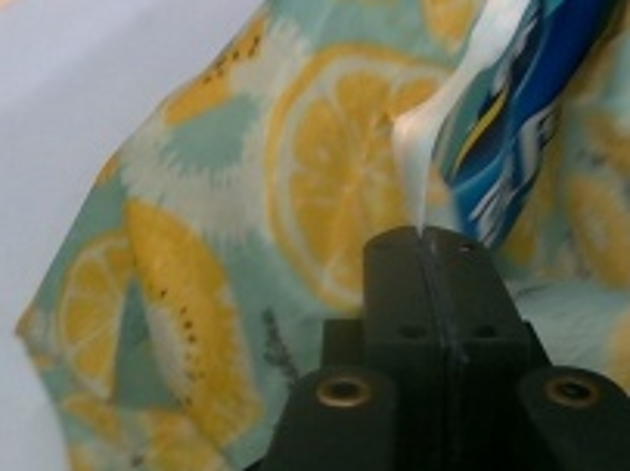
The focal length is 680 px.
Operator: Estimate depth: point (557,398). Report lengths in inches. Roughly is fine. Return JSON.
Robot: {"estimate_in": 3}
Operator: Estimate depth: the bag near (318,162). Report lengths in inches. Roughly is fine. Return JSON.
Robot: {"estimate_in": 6}
Operator: Estimate depth: point (10,100). Report lengths in inches. Roughly is fine. Return JSON.
Robot: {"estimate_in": 16}
